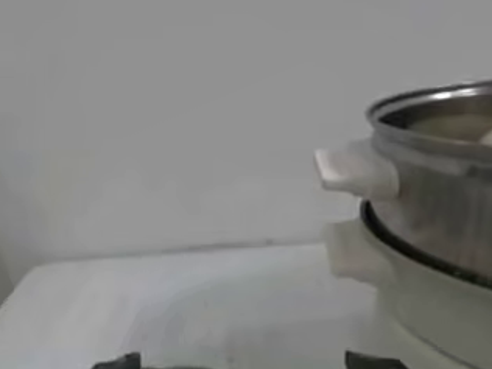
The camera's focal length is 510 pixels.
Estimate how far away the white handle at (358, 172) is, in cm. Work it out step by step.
Physical size ≈ 4.4 cm
Endpoints: (321, 180), (394, 165)
Apparent size = sqrt((394 - 321)^2 + (180 - 165)^2) = 75 px
Depth = focal length * physical size / apparent size = 510 * 4.4 / 75 = 29.9 cm
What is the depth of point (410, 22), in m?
0.601
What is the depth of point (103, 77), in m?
0.637
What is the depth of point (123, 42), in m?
0.622
